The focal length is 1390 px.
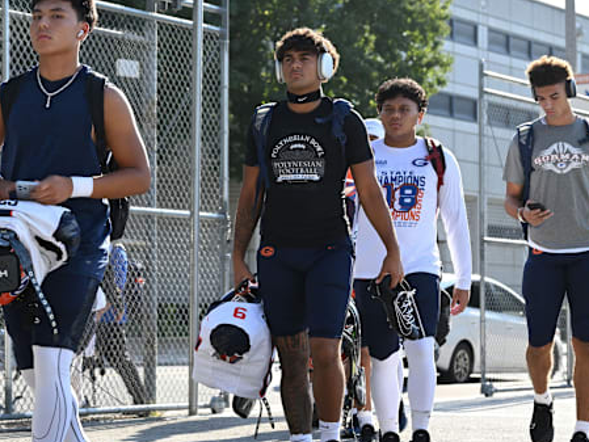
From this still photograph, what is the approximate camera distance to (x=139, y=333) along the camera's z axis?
1143cm

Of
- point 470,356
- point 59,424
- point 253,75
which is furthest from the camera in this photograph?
point 253,75

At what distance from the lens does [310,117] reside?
252 inches

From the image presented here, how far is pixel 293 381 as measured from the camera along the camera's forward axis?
6406 millimetres

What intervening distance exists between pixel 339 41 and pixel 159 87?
1630 centimetres

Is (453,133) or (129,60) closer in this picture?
(129,60)

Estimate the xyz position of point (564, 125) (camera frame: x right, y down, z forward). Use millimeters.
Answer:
(1575, -558, 8138)

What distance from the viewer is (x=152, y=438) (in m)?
9.16

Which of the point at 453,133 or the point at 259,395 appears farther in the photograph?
the point at 453,133

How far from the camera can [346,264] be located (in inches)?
251

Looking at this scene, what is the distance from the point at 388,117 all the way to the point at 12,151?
301 cm

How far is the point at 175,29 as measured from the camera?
465 inches

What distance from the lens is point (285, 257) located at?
251 inches

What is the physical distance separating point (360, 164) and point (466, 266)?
162 centimetres

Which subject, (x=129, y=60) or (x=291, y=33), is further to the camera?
(x=129, y=60)

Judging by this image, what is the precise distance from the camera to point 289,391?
6393 mm

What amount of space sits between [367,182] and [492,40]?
1725 inches

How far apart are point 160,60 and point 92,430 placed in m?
3.73

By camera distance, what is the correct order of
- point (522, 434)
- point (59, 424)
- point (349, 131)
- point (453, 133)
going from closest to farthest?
point (59, 424) < point (349, 131) < point (522, 434) < point (453, 133)

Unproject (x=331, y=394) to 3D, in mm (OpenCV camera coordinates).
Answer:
(168, 793, 6374)

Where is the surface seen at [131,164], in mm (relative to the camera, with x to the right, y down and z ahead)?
(-621, -215, 5321)

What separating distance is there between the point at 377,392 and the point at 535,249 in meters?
1.34

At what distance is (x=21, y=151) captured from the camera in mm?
5305
